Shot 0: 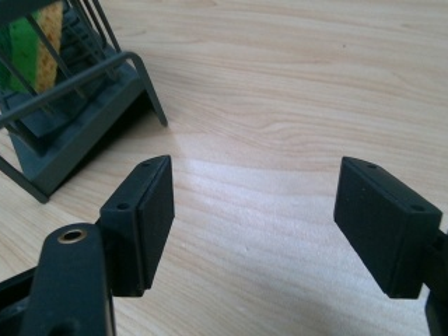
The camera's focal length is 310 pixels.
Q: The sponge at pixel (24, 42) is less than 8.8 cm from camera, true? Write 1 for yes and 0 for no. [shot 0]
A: 0
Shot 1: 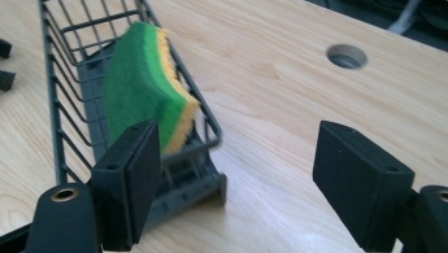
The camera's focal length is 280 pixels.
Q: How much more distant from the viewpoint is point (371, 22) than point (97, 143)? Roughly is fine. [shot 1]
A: approx. 131 cm
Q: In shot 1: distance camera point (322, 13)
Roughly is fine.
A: approx. 42 cm
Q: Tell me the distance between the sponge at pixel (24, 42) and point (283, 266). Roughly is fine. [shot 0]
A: approx. 17 cm
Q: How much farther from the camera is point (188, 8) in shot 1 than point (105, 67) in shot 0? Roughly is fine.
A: 26 cm
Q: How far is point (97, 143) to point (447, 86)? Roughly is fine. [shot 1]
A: approx. 39 cm
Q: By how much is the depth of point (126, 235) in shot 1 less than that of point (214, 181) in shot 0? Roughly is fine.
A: 11 cm
